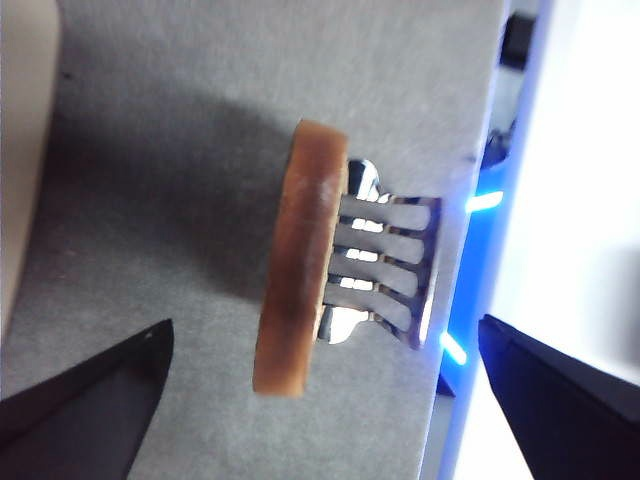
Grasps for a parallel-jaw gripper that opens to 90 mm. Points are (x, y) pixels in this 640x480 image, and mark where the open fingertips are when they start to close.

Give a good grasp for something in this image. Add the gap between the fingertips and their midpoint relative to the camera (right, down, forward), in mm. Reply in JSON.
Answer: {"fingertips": [[244, 231], [353, 251]], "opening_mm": 43, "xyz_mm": [-11, 0, 175]}

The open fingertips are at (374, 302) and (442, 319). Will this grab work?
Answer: Yes

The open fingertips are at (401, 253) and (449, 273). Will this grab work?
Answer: Yes

